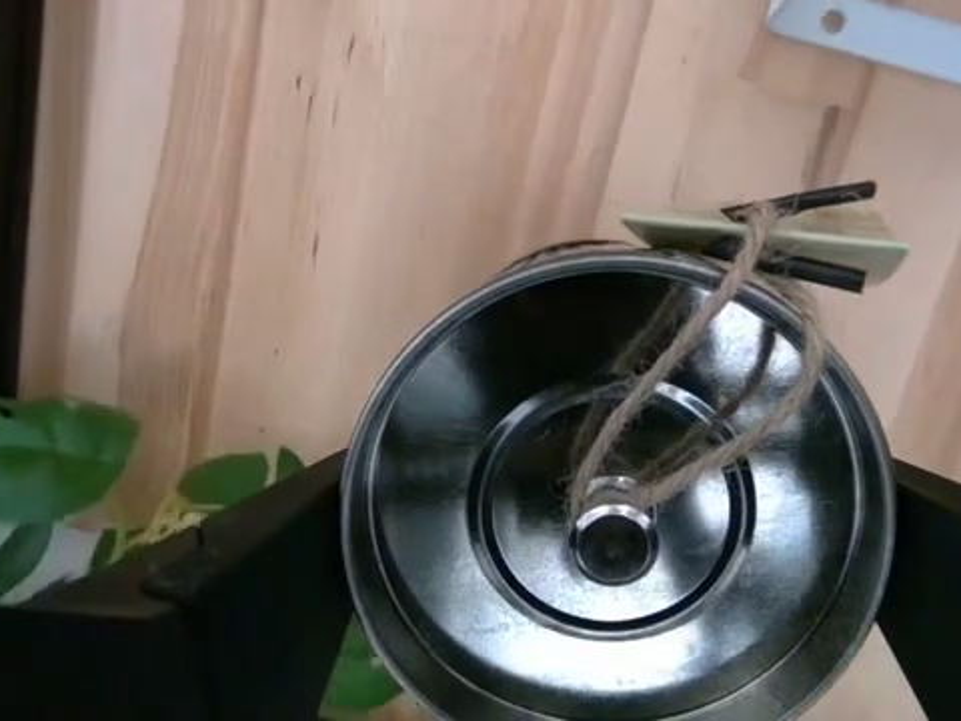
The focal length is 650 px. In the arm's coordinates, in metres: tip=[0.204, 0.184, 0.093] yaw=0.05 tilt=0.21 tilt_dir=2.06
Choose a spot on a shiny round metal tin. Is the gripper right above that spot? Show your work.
Shiny round metal tin: at (715, 633)
Where the gripper would land: (610, 480)
Gap right in the picture ≈ 0.015 m
Gap up in the picture ≈ -0.016 m
Picture right, in the arm's axes = (cos(yaw), sin(yaw)) = (cos(0.05), sin(0.05)) = (0.999, 0.050)
Picture up, in the arm's axes = (-sin(yaw), cos(yaw)) = (-0.050, 0.999)
Move = gap right × picture right + gap up × picture up = 0.015 × (0.999, 0.050) + (-0.016) × (-0.050, 0.999) = (0.016, -0.015) m
Goal = tip + move = (0.204, 0.184) + (0.016, -0.015) = (0.220, 0.169) m
Length of the move = √(0.016² + (-0.015)²) = 0.022 m
Lined up (within 0.02 m)? 0.022 ≥ 0.02, so no
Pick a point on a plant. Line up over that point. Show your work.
Plant: at (17, 463)
Where the gripper would land: (610, 480)
Gap right in the picture ≈ -0.135 m
Gap up in the picture ≈ -0.009 m, ignoring height (the point only appears above the landing spot because of the viewpoint)
Picture right, in the arm's axes = (cos(yaw), sin(yaw)) = (cos(0.05), sin(0.05)) = (0.999, 0.050)
Picture up, in the arm's axes = (-sin(yaw), cos(yaw)) = (-0.050, 0.999)
Move = gap right × picture right + gap up × picture up = -0.135 × (0.999, 0.050) + (-0.009) × (-0.050, 0.999) = (-0.134, -0.016) m
Goal = tip + move = (0.204, 0.184) + (-0.134, -0.016) = (0.070, 0.168) m
Length of the move = √((-0.134)² + (-0.016)²) = 0.135 m
Lined up before moving (within 0.02 m)? 0.135 ≥ 0.02, so no
